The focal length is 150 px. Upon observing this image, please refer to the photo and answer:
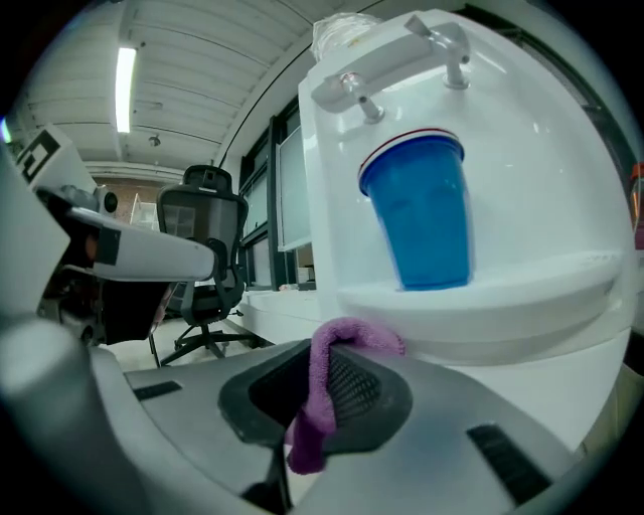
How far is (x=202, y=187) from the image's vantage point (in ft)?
2.004

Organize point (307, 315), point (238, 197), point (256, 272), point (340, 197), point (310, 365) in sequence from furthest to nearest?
point (256, 272)
point (238, 197)
point (307, 315)
point (340, 197)
point (310, 365)

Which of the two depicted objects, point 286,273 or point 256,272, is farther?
point 256,272

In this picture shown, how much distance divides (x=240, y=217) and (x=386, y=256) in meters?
0.952

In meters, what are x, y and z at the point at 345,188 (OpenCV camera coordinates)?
(0.025, -0.082, 0.155)

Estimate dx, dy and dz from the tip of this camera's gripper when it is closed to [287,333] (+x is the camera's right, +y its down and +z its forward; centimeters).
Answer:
(-17.6, 30.9, 63.6)

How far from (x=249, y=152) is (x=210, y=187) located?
2.078 metres

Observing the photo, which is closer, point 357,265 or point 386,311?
point 386,311

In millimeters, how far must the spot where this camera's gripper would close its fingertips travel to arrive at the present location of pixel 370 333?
42

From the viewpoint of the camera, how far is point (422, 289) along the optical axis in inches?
2.87

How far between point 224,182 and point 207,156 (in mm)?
2525

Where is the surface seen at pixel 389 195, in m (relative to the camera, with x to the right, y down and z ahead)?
(0.037, -0.037, 0.075)

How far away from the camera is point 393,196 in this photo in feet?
0.238

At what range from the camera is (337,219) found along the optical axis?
145mm

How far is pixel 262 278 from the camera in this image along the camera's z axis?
1818 mm

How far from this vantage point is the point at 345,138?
15.9cm

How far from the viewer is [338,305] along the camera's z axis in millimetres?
133

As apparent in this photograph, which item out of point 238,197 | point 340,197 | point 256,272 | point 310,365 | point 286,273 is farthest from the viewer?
point 256,272

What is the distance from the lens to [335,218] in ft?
0.473

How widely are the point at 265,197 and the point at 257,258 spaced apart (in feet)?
2.534

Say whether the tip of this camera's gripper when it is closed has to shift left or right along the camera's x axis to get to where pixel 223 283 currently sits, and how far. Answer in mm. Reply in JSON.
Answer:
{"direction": "left", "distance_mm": 571}

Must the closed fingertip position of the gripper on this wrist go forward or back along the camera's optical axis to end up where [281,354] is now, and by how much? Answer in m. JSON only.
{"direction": "back", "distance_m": 0.026}

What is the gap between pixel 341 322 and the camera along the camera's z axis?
0.097 m

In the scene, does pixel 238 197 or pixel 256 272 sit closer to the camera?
pixel 238 197

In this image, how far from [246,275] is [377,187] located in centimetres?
222.4

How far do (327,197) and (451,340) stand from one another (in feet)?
0.499

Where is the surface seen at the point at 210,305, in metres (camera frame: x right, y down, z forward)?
(-0.559, 0.207, 0.649)
